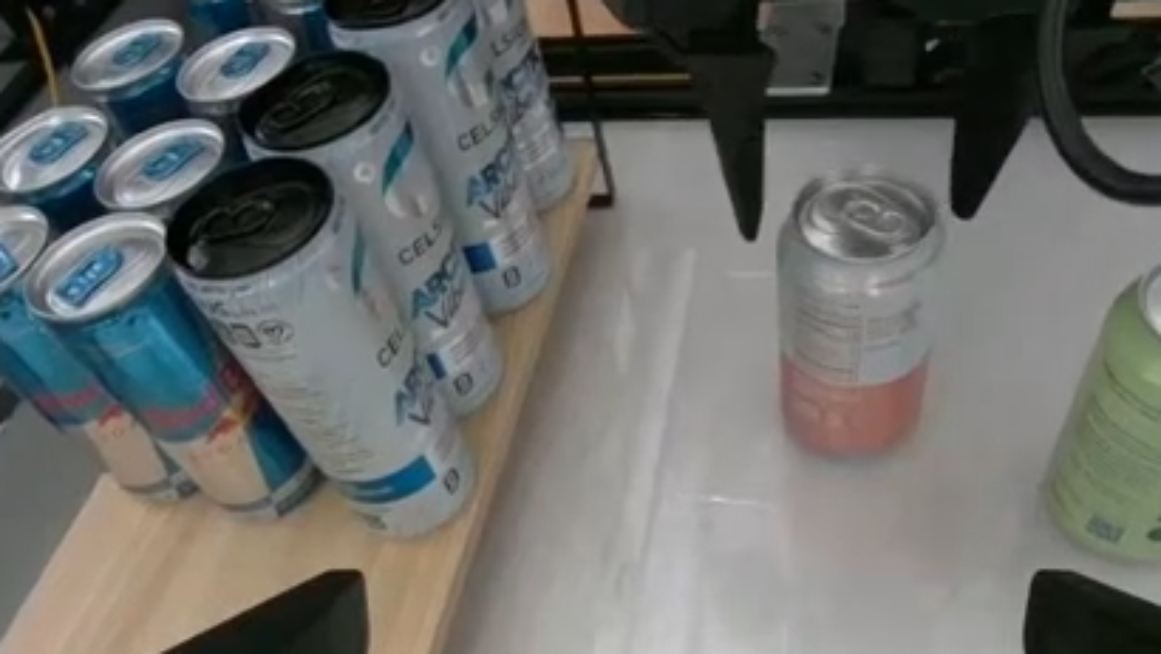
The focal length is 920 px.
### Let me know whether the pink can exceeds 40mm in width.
Yes.

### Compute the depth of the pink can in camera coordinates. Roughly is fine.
~346mm.

